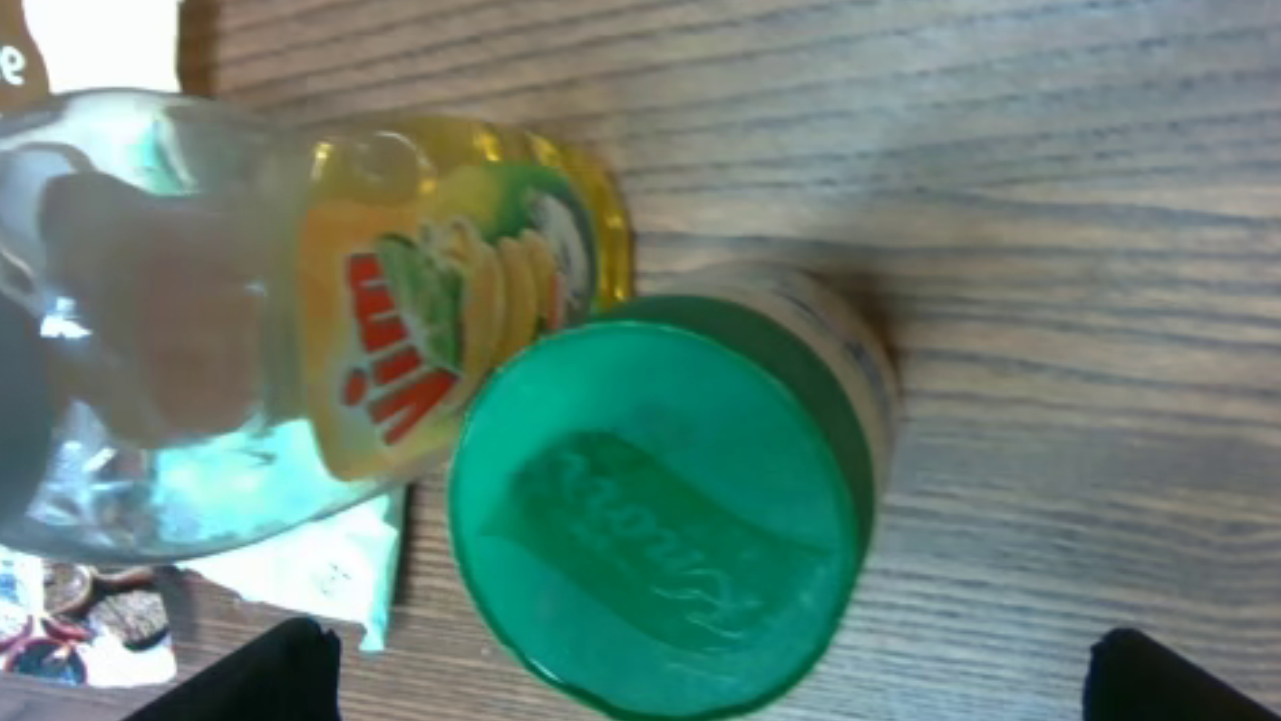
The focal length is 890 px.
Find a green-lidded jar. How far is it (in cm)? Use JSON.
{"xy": [678, 442], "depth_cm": 13.0}
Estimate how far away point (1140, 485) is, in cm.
19.4
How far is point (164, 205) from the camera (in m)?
0.096
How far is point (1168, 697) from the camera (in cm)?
7.8
